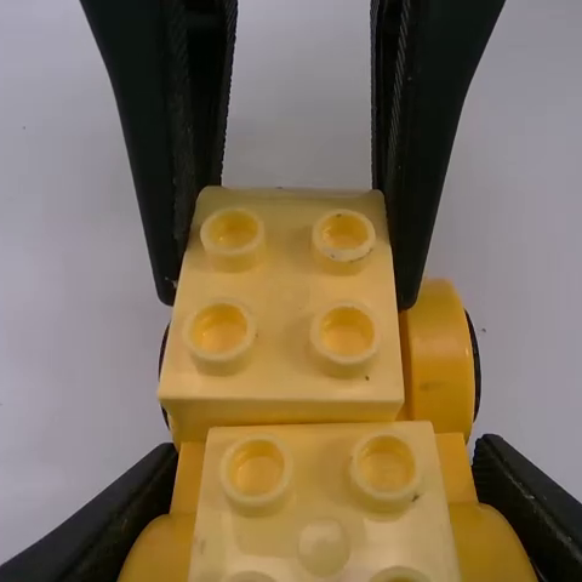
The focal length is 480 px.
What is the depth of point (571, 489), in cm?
10.0
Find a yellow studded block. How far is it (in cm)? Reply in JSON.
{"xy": [321, 509], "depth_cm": 5.8}
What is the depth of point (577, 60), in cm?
20.9
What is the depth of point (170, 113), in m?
0.07
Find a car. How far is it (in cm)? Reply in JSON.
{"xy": [438, 363], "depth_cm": 8.1}
